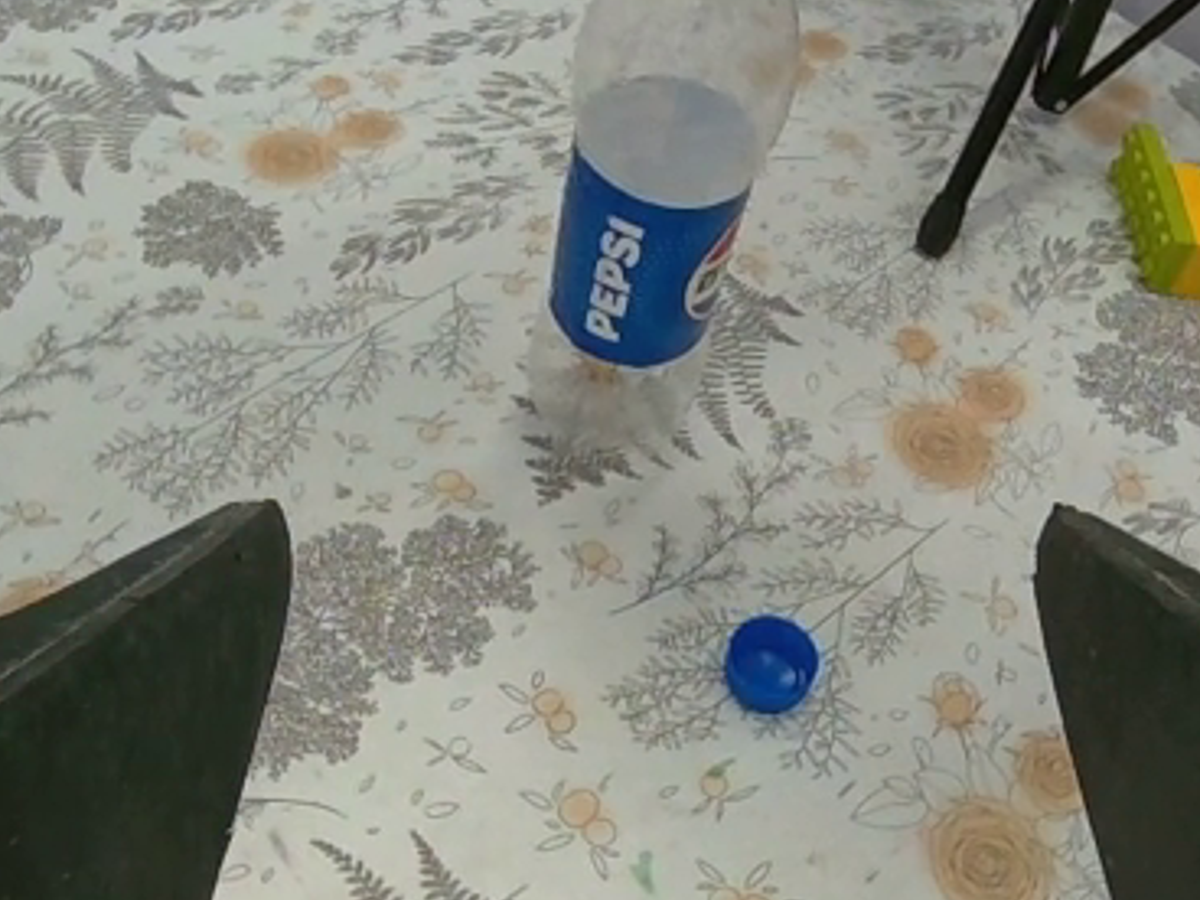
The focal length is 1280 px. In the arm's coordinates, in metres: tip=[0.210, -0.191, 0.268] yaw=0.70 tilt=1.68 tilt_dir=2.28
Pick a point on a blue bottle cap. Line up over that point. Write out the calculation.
Blue bottle cap: at (771, 666)
Going straight down, the gripper lands: below the image
Offset right in the image ≈ 0.072 m
Offset up in the image ≈ 0.142 m
Image right, in the arm's axes = (cos(yaw), sin(yaw)) = (cos(0.70), sin(0.70)) = (0.765, 0.644)
Image up, in the arm's axes = (-sin(yaw), cos(yaw)) = (-0.644, 0.765)
Move = offset right * image right + offset up * image up = 0.072 * (0.765, 0.644) + 0.142 * (-0.644, 0.765) = (-0.036, 0.155) m
Goal = tip + move = (0.210, -0.191) + (-0.036, 0.155) = (0.174, -0.036) m
Distance to move = sqrt((-0.036)^2 + 0.155^2) = 0.159 m
Lined up before moving (within 0.02 m)? 0.159 >= 0.02, so no
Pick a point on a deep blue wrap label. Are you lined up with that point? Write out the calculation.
Deep blue wrap label: at (640, 265)
Going straight down, the gripper lands: below the image
Offset right in the image ≈ 0.012 m
Offset up in the image ≈ 0.220 m
Image right, in the arm's axes = (cos(yaw), sin(yaw)) = (cos(0.70), sin(0.70)) = (0.765, 0.644)
Image up, in the arm's axes = (-sin(yaw), cos(yaw)) = (-0.644, 0.765)
Move = offset right * image right + offset up * image up = 0.012 * (0.765, 0.644) + 0.220 * (-0.644, 0.765) = (-0.133, 0.176) m
Goal = tip + move = (0.210, -0.191) + (-0.133, 0.176) = (0.077, -0.015) m
Distance to move = sqrt((-0.133)^2 + 0.176^2) = 0.221 m
Lined up (within 0.02 m)? 0.221 >= 0.02, so no
